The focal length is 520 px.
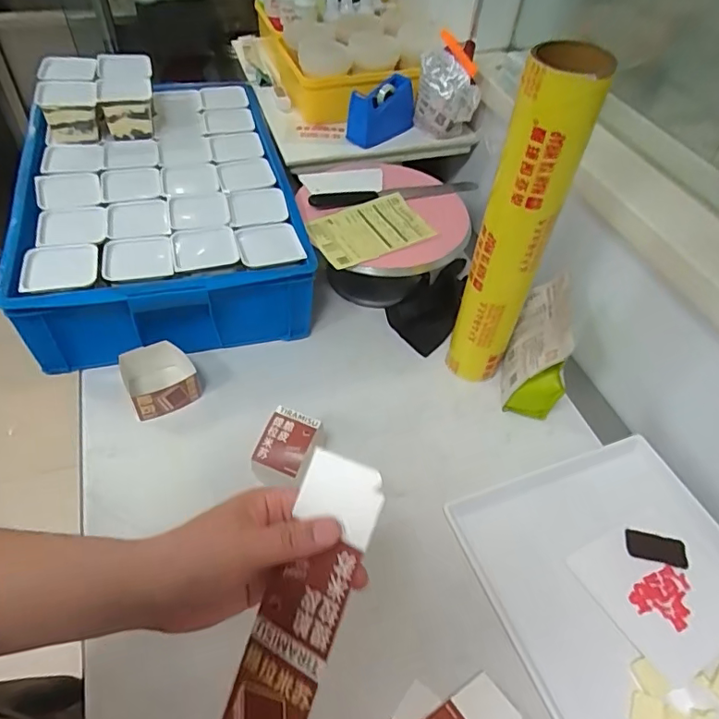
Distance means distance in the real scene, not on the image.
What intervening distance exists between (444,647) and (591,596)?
0.190 meters

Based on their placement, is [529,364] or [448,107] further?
[448,107]

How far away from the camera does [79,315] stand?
679mm

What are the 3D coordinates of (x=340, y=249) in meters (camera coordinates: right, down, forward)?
(-0.029, -0.169, 0.807)

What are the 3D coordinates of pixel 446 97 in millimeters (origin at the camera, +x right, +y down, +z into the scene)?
(158, -474, 959)

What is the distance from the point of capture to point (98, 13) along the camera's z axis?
6.650 ft

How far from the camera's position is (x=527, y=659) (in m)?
0.569

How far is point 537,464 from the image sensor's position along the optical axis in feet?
2.417

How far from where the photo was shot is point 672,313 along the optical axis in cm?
74.6

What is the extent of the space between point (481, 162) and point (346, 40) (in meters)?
0.341

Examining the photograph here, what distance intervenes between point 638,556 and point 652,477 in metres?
0.122

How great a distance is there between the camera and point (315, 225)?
2.733ft

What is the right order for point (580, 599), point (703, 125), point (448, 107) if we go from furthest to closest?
point (703, 125) → point (448, 107) → point (580, 599)

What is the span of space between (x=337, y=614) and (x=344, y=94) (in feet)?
3.011

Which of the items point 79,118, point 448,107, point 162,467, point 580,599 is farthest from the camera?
point 448,107

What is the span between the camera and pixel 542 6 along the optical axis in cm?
100.0

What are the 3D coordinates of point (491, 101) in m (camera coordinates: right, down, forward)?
(0.240, -0.471, 0.969)

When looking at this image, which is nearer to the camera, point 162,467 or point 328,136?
point 162,467

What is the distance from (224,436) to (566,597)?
1.618ft

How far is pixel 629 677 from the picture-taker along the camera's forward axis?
56.3cm

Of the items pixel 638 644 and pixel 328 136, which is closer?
pixel 638 644

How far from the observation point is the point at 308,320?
0.842 meters

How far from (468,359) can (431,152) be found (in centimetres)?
45.9
